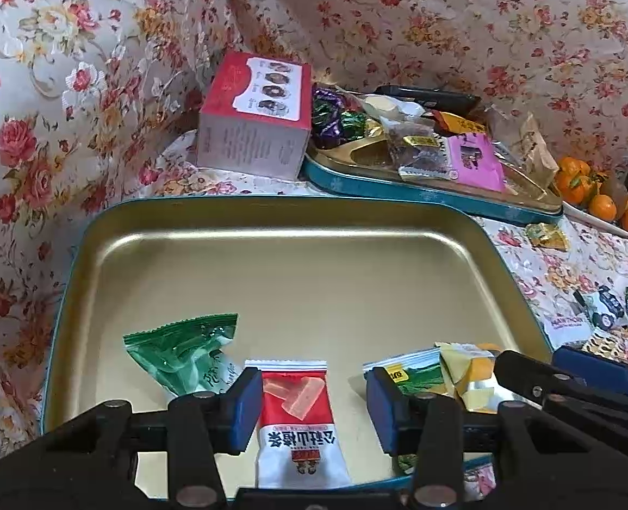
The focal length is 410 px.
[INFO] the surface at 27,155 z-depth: 177 mm.
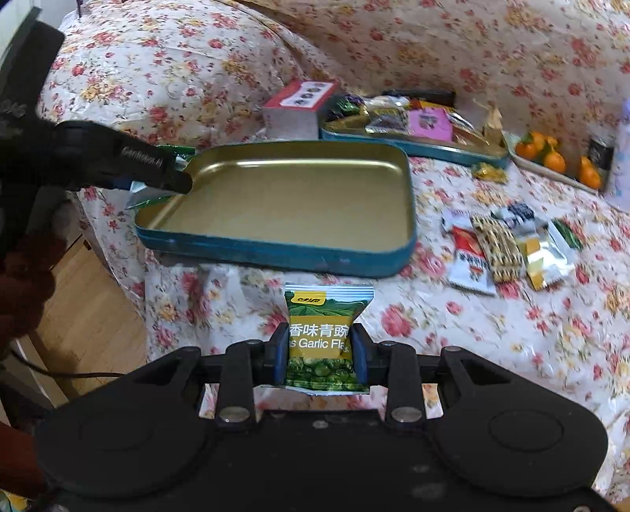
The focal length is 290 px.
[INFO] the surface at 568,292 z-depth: 223 mm.
